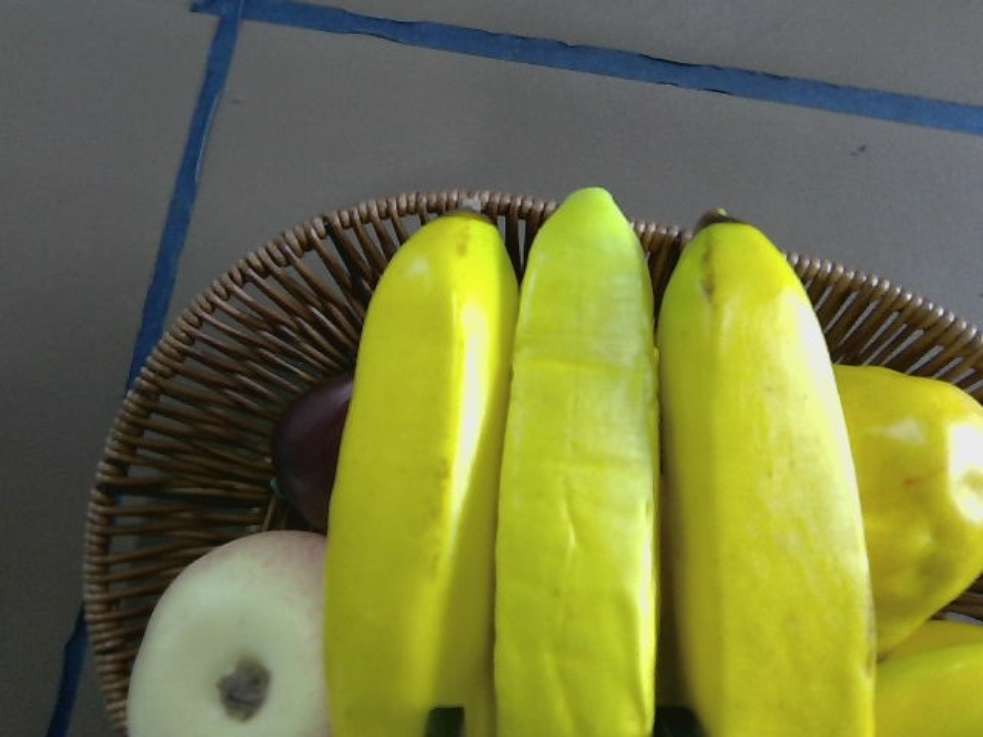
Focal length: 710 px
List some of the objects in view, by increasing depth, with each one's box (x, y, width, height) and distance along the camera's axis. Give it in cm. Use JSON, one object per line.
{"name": "yellow banana", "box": [657, 223, 217, 514], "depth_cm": 11.5}
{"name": "yellow banana", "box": [495, 189, 162, 548], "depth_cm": 11.7}
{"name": "yellow banana", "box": [326, 212, 192, 525], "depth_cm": 13.3}
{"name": "yellow fruit", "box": [836, 365, 147, 291], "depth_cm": 16.4}
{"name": "pale apple", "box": [127, 531, 203, 206], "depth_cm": 16.7}
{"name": "yellow fruit", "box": [875, 643, 108, 94], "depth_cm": 17.7}
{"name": "yellow fruit", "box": [886, 620, 97, 39], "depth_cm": 18.7}
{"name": "dark purple fruit", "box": [272, 375, 81, 158], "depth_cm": 20.9}
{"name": "brown wicker basket", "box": [84, 190, 899, 542], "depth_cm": 24.2}
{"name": "blue tape", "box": [244, 0, 739, 135], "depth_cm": 26.1}
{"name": "blue tape", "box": [46, 0, 198, 737], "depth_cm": 27.7}

